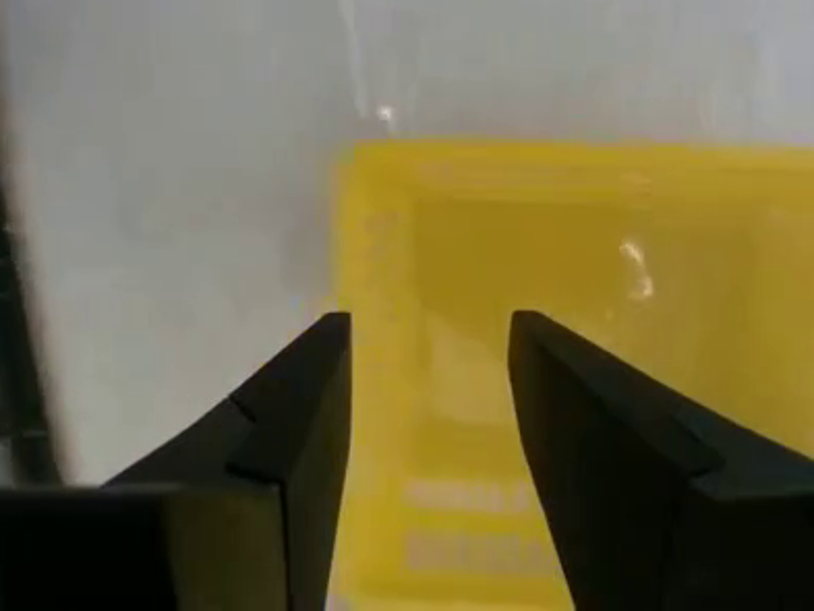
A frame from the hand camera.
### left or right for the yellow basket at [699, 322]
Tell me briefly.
My answer: right.

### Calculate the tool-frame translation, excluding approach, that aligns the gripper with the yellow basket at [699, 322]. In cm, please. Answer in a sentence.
Move 8.6 centimeters to the right and 4.0 centimeters down.

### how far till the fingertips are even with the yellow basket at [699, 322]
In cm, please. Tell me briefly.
Around 8.8 centimeters to go.

